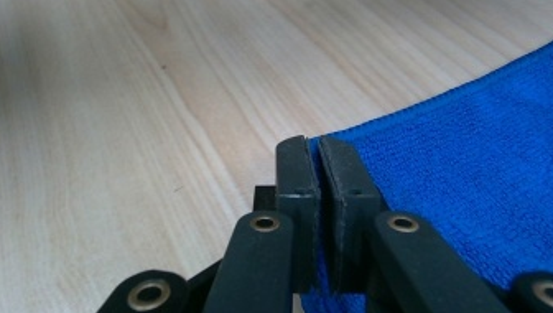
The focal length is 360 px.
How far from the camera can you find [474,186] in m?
0.111

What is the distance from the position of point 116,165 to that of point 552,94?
0.172 m

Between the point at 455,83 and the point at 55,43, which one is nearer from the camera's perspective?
the point at 455,83

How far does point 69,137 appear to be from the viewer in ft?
0.499

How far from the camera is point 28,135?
6.06 inches

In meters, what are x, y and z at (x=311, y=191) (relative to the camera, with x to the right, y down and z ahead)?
(0.008, 0.008, 0.078)

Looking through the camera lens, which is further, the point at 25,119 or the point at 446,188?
the point at 25,119

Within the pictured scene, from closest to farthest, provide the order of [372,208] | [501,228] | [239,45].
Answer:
1. [372,208]
2. [501,228]
3. [239,45]

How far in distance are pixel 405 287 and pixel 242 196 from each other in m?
0.085

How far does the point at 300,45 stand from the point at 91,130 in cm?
10.1

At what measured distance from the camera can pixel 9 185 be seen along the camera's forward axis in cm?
14.2

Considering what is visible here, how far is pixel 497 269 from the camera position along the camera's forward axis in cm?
9.4

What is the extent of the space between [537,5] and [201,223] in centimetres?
19.1

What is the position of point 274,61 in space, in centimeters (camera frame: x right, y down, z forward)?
(-0.1, -4.4, 16.6)

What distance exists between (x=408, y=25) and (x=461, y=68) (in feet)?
0.113

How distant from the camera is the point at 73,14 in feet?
0.635

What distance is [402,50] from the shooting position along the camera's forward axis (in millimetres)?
164

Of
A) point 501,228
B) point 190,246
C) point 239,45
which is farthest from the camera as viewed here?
point 239,45

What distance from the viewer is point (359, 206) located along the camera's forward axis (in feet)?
0.245

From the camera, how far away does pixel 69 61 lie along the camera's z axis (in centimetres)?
17.5

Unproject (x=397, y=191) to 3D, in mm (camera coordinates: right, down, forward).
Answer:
(38, 11, 113)

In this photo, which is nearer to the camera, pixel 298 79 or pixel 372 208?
pixel 372 208
